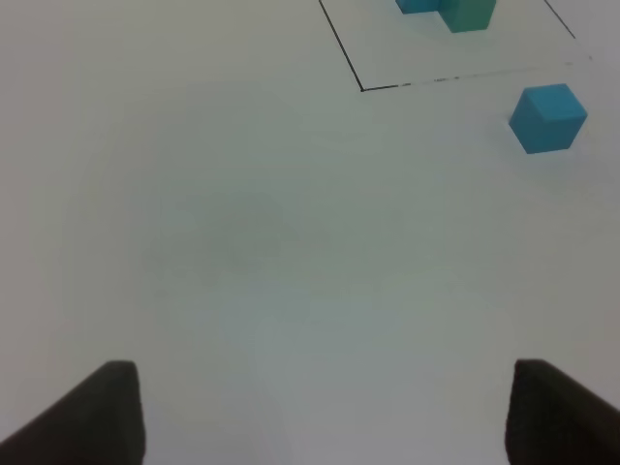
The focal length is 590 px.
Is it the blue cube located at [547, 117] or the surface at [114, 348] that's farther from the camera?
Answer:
blue cube located at [547, 117]
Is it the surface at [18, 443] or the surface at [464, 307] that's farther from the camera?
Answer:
surface at [464, 307]
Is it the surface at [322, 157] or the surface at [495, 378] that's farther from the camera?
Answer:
surface at [322, 157]
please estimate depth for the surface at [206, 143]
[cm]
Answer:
47.3
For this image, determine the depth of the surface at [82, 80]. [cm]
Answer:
50.9
